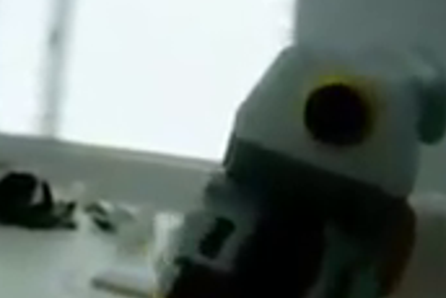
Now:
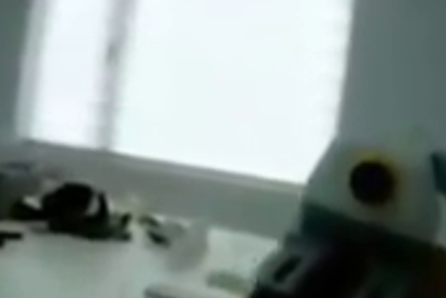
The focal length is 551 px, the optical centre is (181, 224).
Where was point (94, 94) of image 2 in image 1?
[38, 82]
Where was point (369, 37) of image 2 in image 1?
[316, 16]
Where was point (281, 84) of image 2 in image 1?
[227, 65]
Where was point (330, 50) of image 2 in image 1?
[276, 30]
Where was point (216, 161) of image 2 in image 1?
[163, 146]
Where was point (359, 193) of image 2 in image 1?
moved
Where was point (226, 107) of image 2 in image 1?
[172, 90]
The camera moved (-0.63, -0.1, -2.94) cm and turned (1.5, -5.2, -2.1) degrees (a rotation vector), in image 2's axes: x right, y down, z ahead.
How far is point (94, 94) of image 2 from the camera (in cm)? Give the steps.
Same point in image 1: (38, 82)
Lens distortion: too large to triangulate
Depth by eye ~ 273.4 cm
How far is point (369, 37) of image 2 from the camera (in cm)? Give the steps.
Same point in image 1: (316, 16)
Lens distortion: too large to triangulate
Depth by eye ~ 218.3 cm
